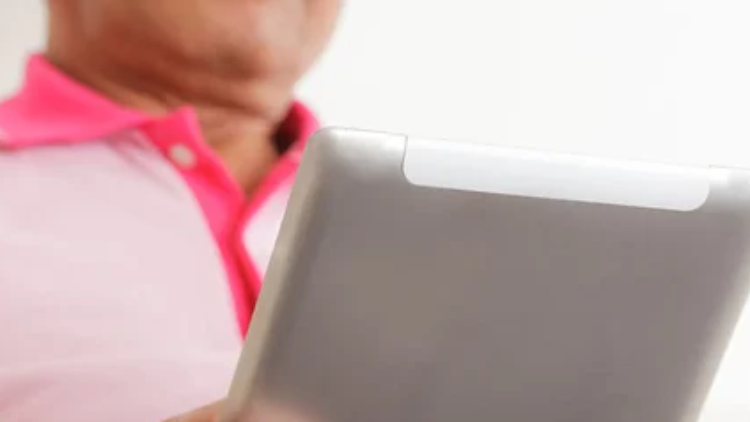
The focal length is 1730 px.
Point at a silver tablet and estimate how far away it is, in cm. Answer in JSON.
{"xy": [492, 343], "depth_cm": 66.6}
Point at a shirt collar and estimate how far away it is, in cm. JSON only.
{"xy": [89, 116], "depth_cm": 90.6}
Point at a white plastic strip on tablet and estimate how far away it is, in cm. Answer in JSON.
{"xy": [554, 174], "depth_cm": 64.0}
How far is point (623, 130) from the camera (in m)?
1.160
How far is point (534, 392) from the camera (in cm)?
68.5
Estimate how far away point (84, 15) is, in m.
0.942
